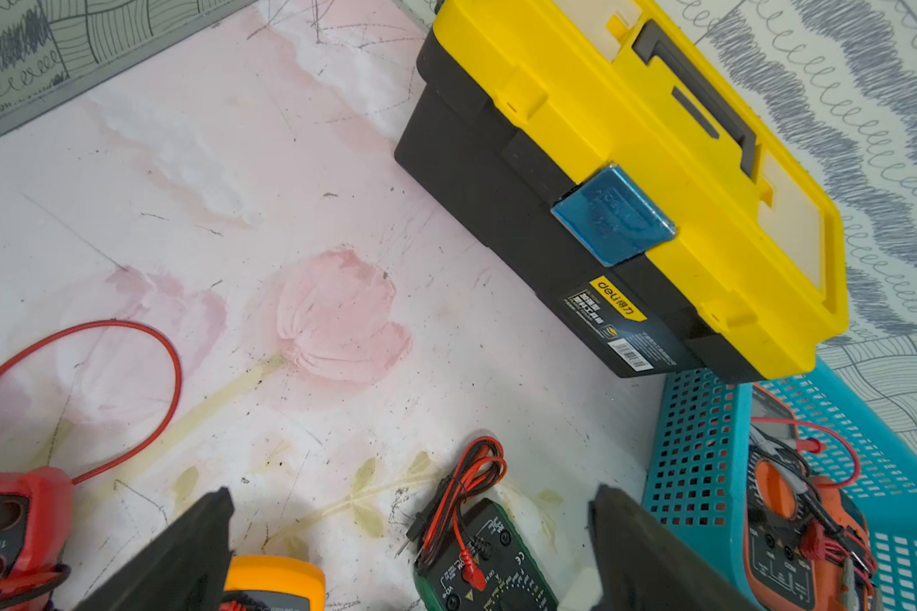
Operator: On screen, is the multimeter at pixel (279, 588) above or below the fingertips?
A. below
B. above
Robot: A. below
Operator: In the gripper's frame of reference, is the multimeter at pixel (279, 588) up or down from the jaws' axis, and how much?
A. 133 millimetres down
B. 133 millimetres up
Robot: A. 133 millimetres down
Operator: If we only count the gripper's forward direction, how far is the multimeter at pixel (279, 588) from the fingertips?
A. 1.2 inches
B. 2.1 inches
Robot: B. 2.1 inches
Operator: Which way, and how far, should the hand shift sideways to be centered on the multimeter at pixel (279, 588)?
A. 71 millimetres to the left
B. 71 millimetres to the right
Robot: A. 71 millimetres to the left
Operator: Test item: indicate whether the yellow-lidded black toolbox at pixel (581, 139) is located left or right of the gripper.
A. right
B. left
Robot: A. right
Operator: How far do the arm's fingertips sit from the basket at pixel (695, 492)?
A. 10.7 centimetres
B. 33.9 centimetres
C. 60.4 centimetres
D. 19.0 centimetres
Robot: B. 33.9 centimetres
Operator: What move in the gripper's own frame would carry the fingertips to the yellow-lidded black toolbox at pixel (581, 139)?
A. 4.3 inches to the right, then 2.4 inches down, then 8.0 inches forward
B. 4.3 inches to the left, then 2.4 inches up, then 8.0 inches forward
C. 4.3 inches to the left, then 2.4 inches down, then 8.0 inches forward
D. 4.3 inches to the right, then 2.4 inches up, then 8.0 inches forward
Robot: D. 4.3 inches to the right, then 2.4 inches up, then 8.0 inches forward
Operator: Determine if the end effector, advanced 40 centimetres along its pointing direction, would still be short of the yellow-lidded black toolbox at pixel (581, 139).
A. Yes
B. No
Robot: B. No
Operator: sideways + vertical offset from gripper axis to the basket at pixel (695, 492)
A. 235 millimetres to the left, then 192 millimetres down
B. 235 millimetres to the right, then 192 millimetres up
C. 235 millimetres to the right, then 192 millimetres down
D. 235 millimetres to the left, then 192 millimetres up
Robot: C. 235 millimetres to the right, then 192 millimetres down
